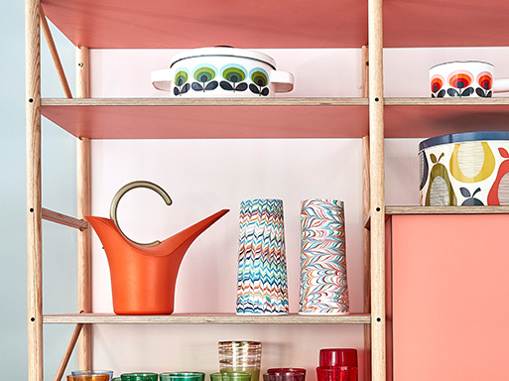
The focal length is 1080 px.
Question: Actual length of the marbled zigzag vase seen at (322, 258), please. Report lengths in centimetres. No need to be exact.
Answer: roughly 21 cm

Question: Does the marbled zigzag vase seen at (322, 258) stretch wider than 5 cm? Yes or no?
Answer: yes

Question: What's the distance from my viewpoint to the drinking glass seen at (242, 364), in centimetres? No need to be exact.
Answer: roughly 208 cm

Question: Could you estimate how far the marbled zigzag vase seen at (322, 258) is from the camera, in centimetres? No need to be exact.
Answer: roughly 202 cm

